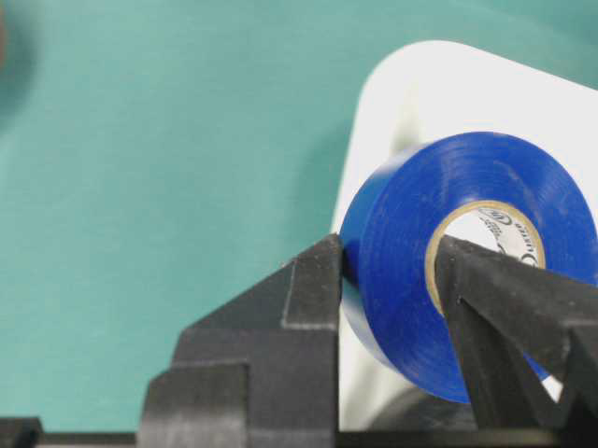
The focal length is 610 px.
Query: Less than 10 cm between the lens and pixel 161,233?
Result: no
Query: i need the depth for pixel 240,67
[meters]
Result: 0.240 m
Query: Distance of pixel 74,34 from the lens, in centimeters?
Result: 22.6 cm
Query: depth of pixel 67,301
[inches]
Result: 8.2 in
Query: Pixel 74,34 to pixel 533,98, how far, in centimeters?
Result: 17.1 cm
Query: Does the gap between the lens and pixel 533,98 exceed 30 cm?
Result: no
